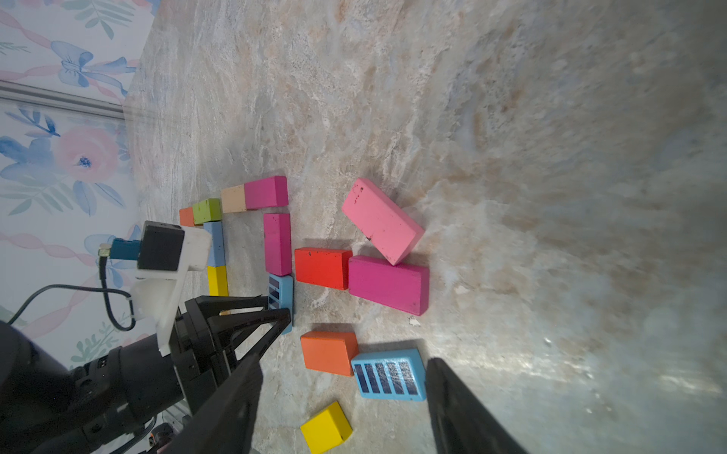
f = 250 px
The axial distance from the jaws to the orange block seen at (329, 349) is 9.7 cm.
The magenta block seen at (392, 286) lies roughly 9.3 cm from the fingertips.
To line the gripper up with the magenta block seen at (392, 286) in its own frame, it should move 3.1 cm to the right and 2.9 cm down.
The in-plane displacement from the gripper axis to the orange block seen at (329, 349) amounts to 1.8 cm to the left and 10.6 cm down.
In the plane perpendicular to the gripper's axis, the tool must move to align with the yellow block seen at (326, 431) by 2.1 cm to the left and 18.1 cm down.
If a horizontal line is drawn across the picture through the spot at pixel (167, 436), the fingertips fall above it.
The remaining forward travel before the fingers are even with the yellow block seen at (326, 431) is 7.2 cm.
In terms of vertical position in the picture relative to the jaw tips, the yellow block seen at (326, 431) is further down.
